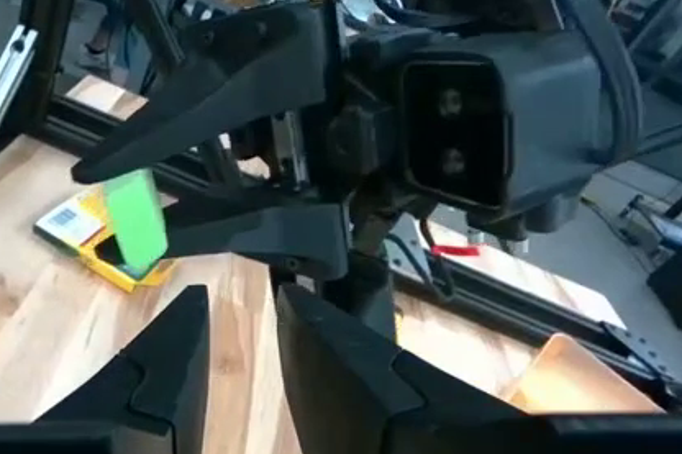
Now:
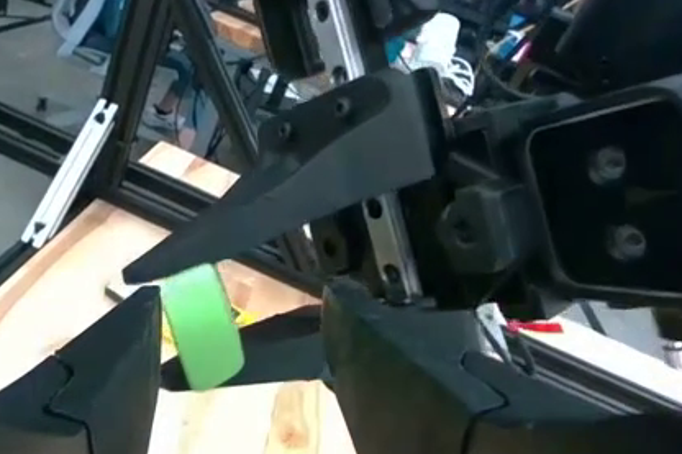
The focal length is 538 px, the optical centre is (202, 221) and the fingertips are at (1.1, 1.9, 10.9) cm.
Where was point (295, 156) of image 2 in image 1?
[218, 65]
